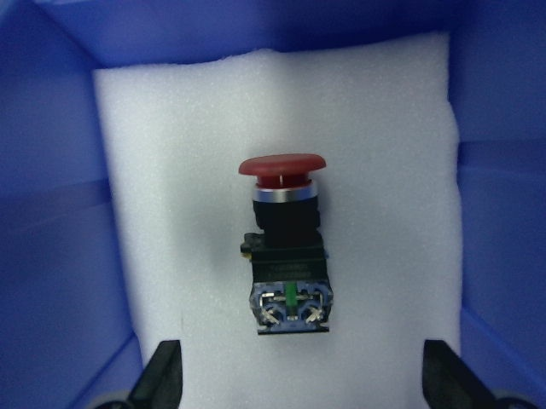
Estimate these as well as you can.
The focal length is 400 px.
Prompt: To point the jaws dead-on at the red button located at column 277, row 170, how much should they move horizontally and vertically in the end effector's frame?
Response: Go 0.012 m to the left and 0.071 m up.

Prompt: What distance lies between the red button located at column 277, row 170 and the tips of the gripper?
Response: About 0.073 m straight-line.

